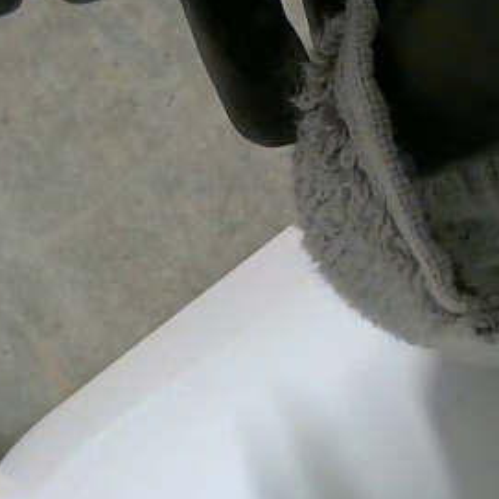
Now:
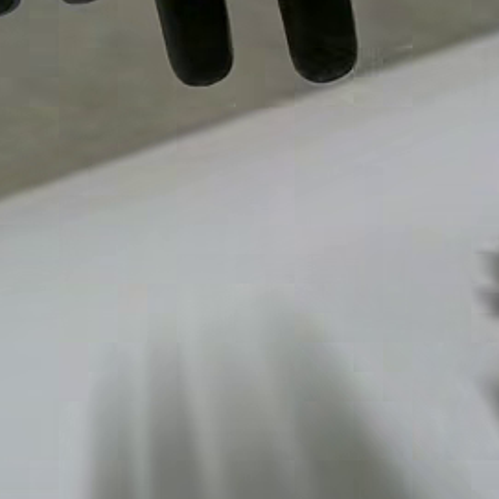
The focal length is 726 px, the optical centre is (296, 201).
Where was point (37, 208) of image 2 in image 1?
[223, 309]
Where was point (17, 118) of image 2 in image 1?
[165, 228]
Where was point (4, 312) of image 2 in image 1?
[273, 416]
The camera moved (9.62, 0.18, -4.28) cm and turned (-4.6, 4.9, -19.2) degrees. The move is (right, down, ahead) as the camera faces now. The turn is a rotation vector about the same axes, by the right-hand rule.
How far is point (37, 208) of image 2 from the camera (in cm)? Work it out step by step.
Same point in image 1: (223, 309)
Lens distortion: small
Without the rotation = (223, 309) rotated by (4.6, -4.9, 19.2) degrees = (139, 212)
Shift in x = 139 − 37 = 102 px
Pixels from centre = 139 − 296 = -157 px
Depth = (focal length × move right − pixels from centre × move ahead) / shift = (726 × 9.62 − (-157) × (-4.28)) / 102 = (6984.12 − 671.96) / 102 = 6312.16 / 102 = 61.9 cm
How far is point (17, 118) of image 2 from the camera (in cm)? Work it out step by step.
Same point in image 1: (165, 228)
Lens distortion: small
Without the rotation = (165, 228) rotated by (4.6, -4.9, 19.2) degrees = (109, 115)
Shift in x = 109 − 17 = 92 px
Pixels from centre = 109 − 296 = -187 px
Depth = (focal length × move right − pixels from centre × move ahead) / shift = (726 × 9.62 − (-187) × (-4.28)) / 92 = (6984.12 − 800.36) / 92 = 6183.76 / 92 = 67.2 cm
